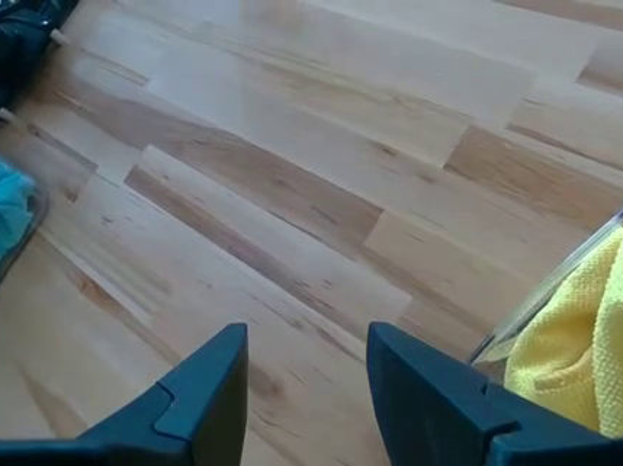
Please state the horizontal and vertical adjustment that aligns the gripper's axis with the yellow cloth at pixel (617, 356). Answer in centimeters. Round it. 11 right / 4 down
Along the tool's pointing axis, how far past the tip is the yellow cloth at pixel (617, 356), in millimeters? 50
